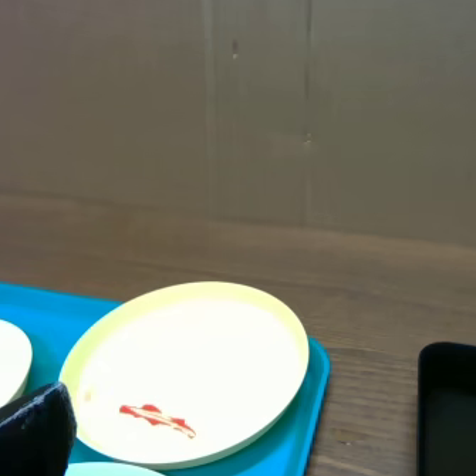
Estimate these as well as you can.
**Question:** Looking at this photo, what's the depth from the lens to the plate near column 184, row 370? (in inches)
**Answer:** 14.4

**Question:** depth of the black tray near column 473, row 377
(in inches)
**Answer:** 13.7

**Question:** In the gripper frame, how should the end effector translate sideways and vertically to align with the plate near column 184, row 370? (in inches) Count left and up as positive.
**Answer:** (3.4, -6.9)

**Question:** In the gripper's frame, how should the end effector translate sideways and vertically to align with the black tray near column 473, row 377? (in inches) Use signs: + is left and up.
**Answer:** (-5.4, -6.6)

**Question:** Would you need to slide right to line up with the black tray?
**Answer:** Yes

